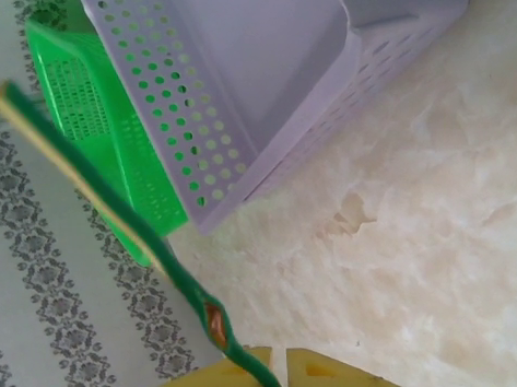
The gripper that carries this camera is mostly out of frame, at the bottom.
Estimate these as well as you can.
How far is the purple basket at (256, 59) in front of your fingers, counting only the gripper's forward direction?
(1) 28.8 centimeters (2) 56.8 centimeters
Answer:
(1) 28.8 centimeters
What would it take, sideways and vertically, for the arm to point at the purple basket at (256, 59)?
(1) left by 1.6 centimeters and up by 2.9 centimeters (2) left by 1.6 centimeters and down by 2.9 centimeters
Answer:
(1) left by 1.6 centimeters and up by 2.9 centimeters
